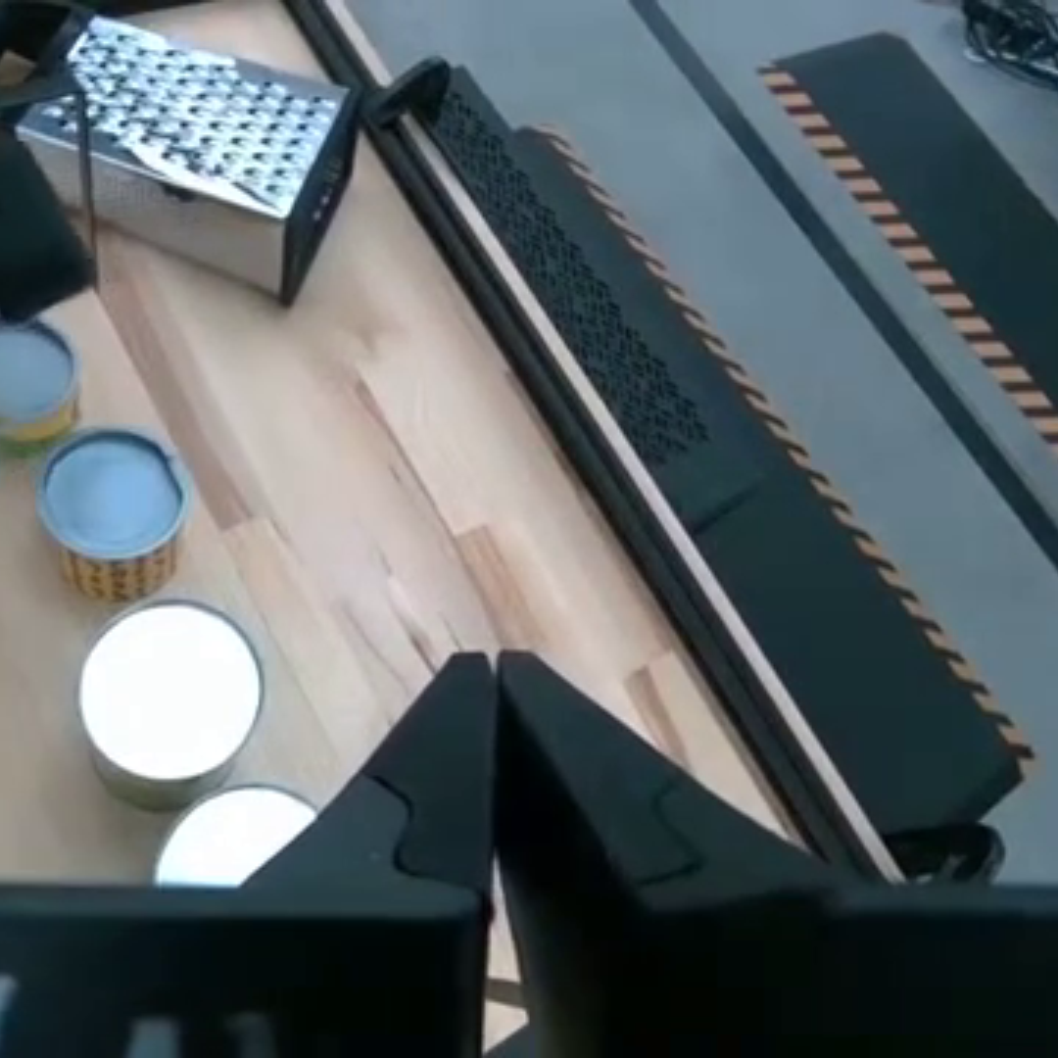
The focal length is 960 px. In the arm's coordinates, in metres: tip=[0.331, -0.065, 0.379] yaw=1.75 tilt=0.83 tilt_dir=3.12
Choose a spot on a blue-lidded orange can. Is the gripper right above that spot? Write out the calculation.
Blue-lidded orange can: at (110, 492)
Spot straight below the gripper: (244, 915)
Gap right in the picture ≈ -0.079 m
Gap up in the picture ≈ 0.164 m
Picture right, in the arm's axes = (cos(yaw), sin(yaw)) = (cos(1.75), sin(1.75)) = (-0.178, 0.984)
Picture up, in the arm's axes = (-sin(yaw), cos(yaw)) = (-0.984, -0.178)
Move = gap right · picture right + gap up · picture up = -0.079 · (-0.178, 0.984) + 0.164 · (-0.984, -0.178) = (-0.147, -0.107) m
Goal = tip + move = (0.331, -0.065) + (-0.147, -0.107) = (0.184, -0.172) m
Distance to move = √((-0.147)² + (-0.107)²) = 0.182 m
Lined up (within 0.02 m)? 0.182 ≥ 0.02, so no
